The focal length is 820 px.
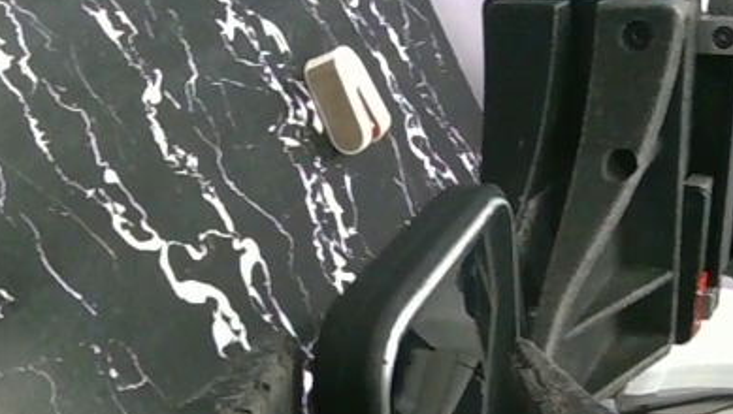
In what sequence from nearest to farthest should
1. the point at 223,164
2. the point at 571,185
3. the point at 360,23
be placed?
the point at 571,185
the point at 223,164
the point at 360,23

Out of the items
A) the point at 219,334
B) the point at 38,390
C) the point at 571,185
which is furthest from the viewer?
the point at 219,334

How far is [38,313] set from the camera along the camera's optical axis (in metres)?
0.347

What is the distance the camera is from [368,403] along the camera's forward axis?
120 mm

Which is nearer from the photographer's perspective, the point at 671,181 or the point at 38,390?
the point at 671,181

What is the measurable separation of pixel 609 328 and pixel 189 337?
24.1 centimetres

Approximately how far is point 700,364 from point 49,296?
346 millimetres

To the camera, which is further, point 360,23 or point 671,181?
point 360,23

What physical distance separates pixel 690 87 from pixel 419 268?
11.6 centimetres

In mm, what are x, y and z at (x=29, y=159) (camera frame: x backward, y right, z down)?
(-364, -146, -20)

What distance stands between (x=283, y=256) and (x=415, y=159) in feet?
0.587

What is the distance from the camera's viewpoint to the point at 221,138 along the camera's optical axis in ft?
1.512

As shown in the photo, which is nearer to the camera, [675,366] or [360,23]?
[675,366]

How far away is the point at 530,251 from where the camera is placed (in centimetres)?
20.6

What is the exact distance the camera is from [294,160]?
506 millimetres

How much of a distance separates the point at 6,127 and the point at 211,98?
0.128m

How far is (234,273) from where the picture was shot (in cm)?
44.3

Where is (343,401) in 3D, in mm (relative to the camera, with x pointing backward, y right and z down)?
(-120, -3, 29)

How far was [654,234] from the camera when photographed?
221 mm

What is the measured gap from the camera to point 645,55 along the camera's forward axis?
7.95 inches

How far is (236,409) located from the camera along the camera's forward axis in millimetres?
104

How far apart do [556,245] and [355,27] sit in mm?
426

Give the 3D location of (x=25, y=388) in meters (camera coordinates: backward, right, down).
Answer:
(-0.335, -0.138, 0.074)
